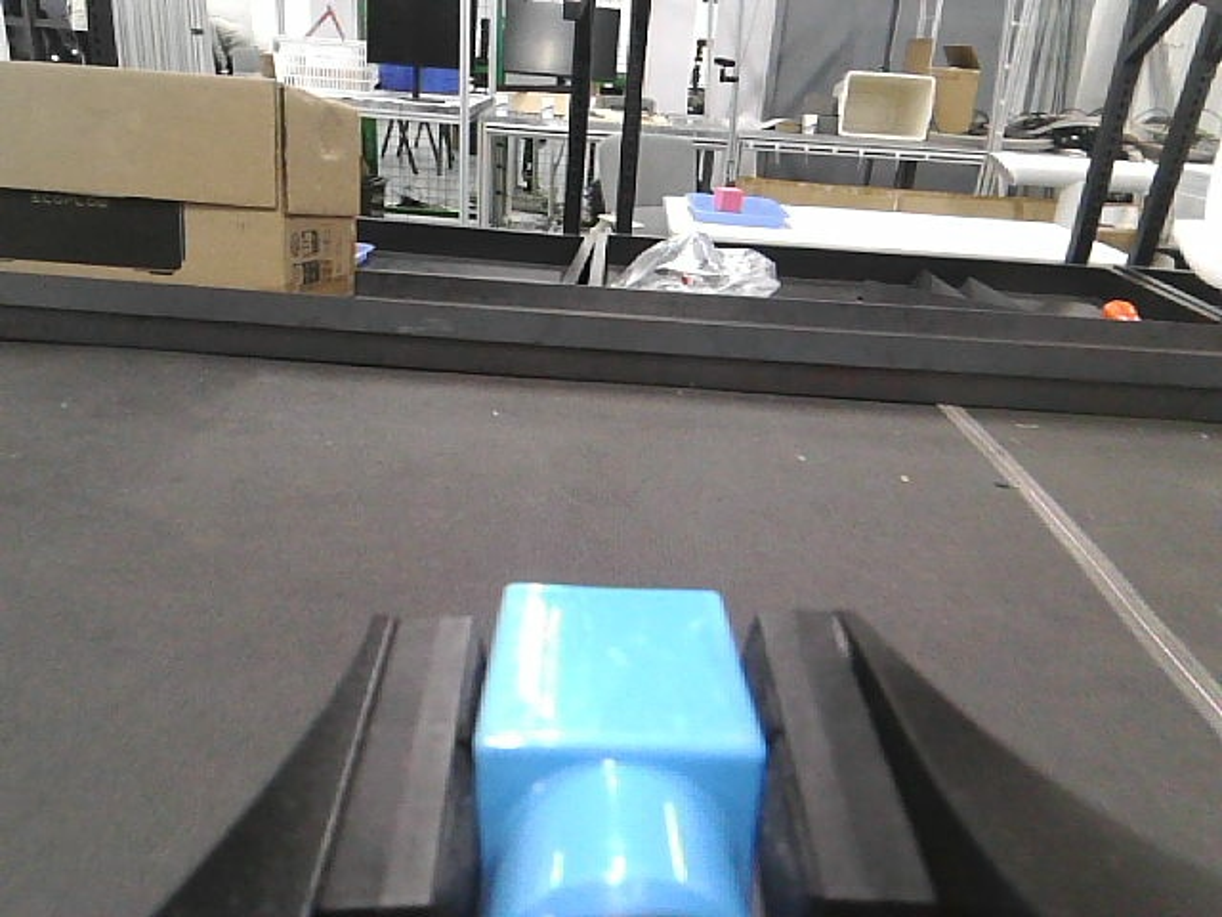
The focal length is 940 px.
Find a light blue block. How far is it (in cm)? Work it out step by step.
Pixel: (611, 688)
Edges: (474, 749), (764, 749)
Apparent size = 764 − 474 = 290 px
Physical size ≈ 2.7 cm
Distance = focal length × physical size ÷ apparent size = 940 × 2.7 ÷ 290 = 8.8 cm
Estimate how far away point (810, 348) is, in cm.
102.3
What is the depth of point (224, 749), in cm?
50.2
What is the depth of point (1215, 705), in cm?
58.6
